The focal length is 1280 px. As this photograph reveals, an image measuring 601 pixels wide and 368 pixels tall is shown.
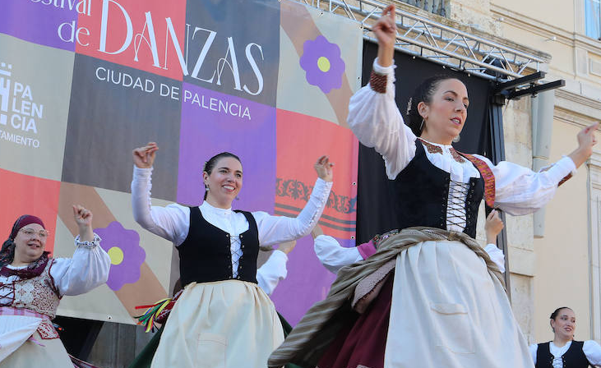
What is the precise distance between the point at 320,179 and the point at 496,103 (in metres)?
5.29

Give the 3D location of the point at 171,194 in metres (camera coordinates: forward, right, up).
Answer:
(8.01, -0.80, -0.06)

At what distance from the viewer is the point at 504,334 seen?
14.6 ft

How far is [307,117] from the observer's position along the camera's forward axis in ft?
29.0

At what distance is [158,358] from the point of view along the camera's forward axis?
16.5 ft

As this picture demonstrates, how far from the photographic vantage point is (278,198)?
8.47 m

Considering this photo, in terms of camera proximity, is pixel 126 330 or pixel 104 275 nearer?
pixel 104 275

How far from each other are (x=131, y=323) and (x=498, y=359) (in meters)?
3.76

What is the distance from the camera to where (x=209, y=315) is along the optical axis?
5.13m

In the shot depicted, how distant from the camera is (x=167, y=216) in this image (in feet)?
17.4

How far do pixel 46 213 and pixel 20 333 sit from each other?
1847 mm

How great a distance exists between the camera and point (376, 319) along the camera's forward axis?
4.43 m

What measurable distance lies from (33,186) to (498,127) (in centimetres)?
456

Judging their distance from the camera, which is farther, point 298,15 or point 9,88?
point 298,15

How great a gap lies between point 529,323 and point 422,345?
7.01 metres

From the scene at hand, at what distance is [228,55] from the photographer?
849 centimetres

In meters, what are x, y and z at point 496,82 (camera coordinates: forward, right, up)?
(10.57, 1.62, 0.84)

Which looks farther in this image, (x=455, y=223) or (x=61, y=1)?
(x=61, y=1)

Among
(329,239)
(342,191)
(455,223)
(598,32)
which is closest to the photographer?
(455,223)

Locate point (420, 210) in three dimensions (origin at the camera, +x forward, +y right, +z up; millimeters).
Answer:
(4594, 431, -96)

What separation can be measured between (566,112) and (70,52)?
5910 mm

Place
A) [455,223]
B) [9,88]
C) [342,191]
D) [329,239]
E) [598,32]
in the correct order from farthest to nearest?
[598,32], [342,191], [9,88], [329,239], [455,223]

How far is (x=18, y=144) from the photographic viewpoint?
7.32 metres
